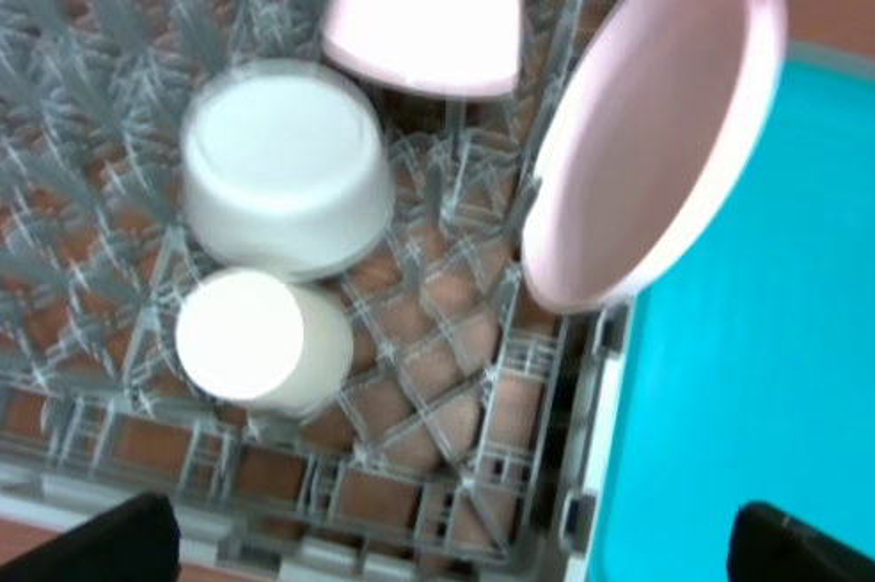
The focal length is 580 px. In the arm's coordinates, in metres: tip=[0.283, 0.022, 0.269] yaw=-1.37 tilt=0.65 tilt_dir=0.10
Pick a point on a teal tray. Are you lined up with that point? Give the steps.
Teal tray: at (822, 389)
Where the gripper would land if lowered straight down: (420, 455)
Offset right in the picture ≈ 0.272 m
Offset up in the picture ≈ 0.045 m
Picture right, in the arm's axes = (cos(yaw), sin(yaw)) = (cos(-1.37), sin(-1.37)) = (0.199, -0.980)
Picture up, in the arm's axes = (-sin(yaw), cos(yaw)) = (0.980, 0.199)
Move = offset right * picture right + offset up * picture up = 0.272 * (0.199, -0.980) + 0.045 * (0.980, 0.199) = (0.098, -0.258) m
New position = tip + move = (0.283, 0.022) + (0.098, -0.258) = (0.381, -0.236) m
Distance to move = sqrt(0.098^2 + (-0.258)^2) = 0.276 m
Lined up (within 0.02 m)? 0.276 >= 0.02, so no
